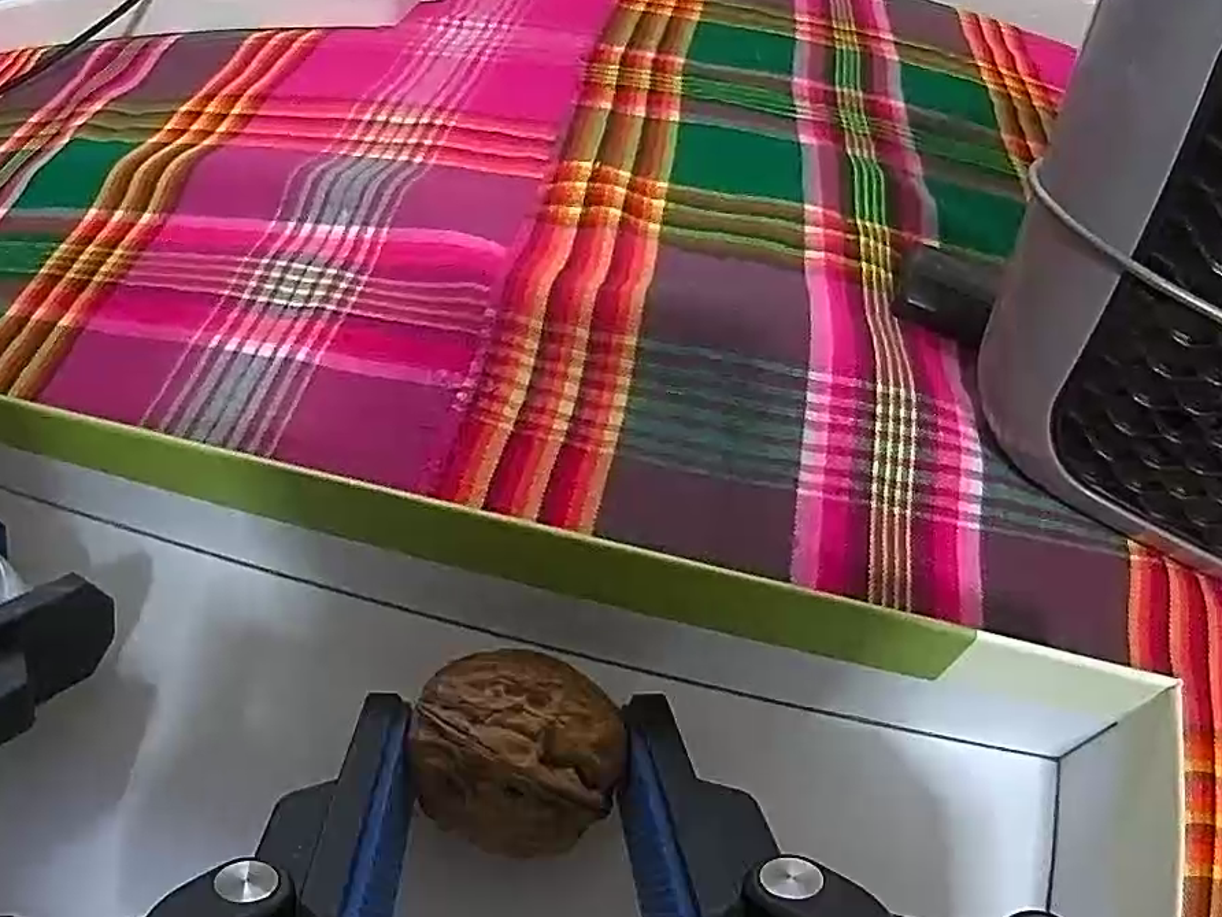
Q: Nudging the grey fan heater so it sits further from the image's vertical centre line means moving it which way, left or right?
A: Right
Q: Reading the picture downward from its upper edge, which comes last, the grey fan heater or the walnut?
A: The walnut
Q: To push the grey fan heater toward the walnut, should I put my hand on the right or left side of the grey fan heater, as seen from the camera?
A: Right
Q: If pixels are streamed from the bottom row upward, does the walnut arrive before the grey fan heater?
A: Yes
